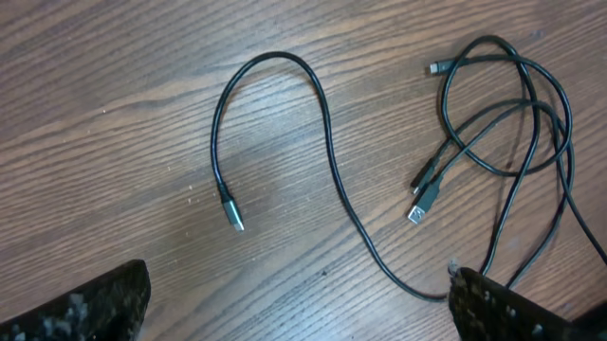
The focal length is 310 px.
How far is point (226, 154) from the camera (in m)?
0.256
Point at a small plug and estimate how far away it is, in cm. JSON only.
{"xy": [427, 197], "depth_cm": 28.0}
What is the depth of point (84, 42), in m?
0.235
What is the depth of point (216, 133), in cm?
25.2
